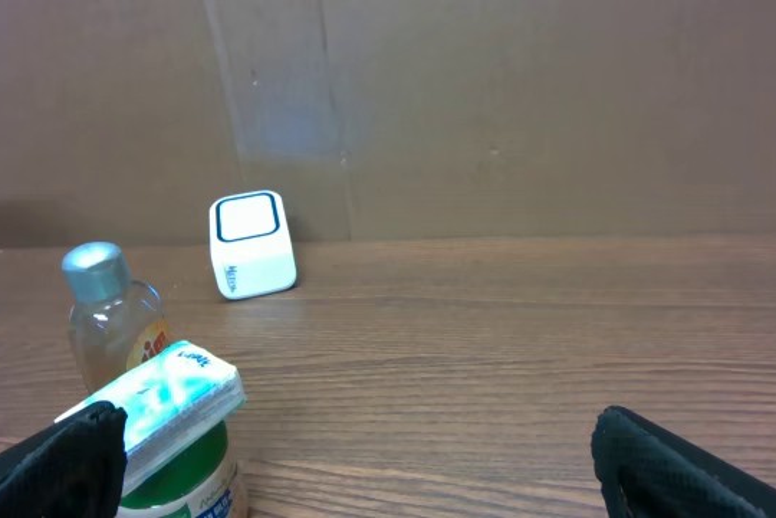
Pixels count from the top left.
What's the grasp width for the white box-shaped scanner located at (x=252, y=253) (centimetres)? 8.9 centimetres
